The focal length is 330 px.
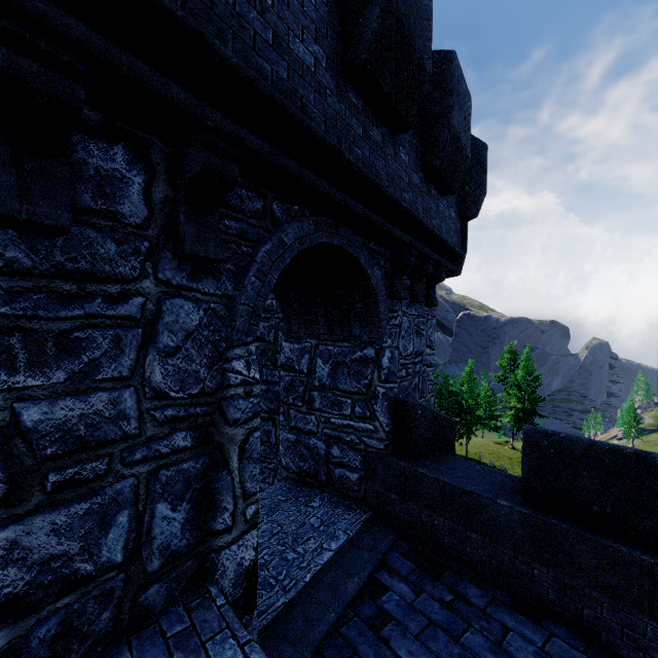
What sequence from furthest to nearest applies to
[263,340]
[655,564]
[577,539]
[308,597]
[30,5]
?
[263,340] > [308,597] > [577,539] > [655,564] > [30,5]

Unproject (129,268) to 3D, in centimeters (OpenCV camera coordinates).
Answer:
(-134, -40, 221)

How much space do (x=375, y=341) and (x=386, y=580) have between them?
3.23 m

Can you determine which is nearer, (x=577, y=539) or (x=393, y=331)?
(x=577, y=539)

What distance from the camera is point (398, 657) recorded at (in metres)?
3.17

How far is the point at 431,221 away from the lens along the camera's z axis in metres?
6.07

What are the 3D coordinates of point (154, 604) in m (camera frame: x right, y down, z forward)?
(-1.27, 2.01, 2.41)

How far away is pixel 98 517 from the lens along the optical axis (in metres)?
2.09

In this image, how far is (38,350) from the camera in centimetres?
183

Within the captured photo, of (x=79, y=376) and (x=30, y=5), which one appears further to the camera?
(x=79, y=376)

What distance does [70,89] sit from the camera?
1.62 metres

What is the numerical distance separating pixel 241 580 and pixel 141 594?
0.81 m

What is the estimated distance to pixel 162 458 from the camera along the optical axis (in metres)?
2.43

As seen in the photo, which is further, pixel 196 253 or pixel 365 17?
pixel 365 17

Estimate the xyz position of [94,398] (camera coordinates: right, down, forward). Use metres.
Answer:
(-1.47, 0.43, 2.05)

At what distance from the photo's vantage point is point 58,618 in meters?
1.93

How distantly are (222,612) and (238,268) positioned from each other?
106 inches

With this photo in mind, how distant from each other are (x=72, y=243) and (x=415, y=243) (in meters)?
4.81

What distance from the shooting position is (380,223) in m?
4.46

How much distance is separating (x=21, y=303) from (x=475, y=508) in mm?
4932

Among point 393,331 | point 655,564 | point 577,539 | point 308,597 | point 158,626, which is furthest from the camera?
point 393,331

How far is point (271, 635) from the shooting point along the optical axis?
329 cm

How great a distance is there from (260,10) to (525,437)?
497cm
